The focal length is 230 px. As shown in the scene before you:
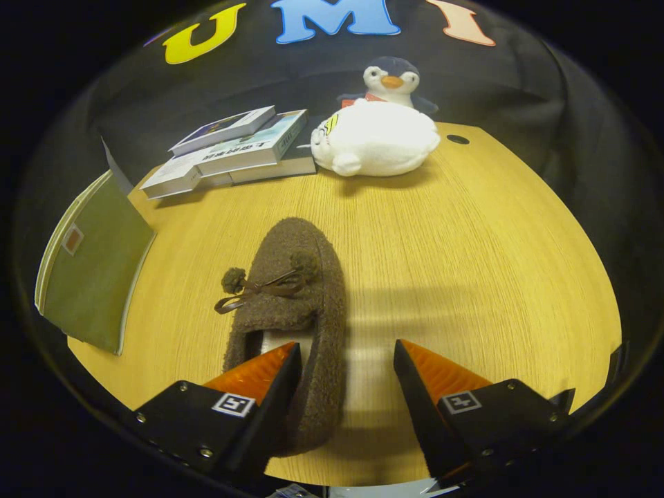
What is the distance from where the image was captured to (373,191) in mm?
308

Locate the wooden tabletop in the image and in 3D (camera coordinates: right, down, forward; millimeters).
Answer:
[487, 263], at (174, 17, 211)

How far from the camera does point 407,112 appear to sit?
0.264m

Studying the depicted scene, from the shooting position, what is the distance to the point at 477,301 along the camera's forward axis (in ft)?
0.618

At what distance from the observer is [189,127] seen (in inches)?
22.49

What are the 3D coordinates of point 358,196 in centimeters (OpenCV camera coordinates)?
(3.6, -8.4, 30.6)

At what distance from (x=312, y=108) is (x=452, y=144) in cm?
45.1

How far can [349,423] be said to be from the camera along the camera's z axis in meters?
0.138

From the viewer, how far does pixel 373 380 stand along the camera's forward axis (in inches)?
6.41

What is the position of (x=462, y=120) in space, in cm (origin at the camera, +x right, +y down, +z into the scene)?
(36.6, -43.7, 47.6)

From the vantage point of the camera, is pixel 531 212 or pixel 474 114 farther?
pixel 474 114

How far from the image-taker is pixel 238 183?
0.376 metres

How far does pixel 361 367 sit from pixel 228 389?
128 mm

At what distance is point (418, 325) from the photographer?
188mm

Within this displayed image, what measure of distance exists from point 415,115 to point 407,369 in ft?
1.156

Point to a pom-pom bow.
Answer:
[305,267]

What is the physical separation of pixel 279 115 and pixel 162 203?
36.6 centimetres

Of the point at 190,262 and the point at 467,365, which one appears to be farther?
the point at 190,262

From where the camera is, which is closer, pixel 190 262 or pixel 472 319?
pixel 472 319
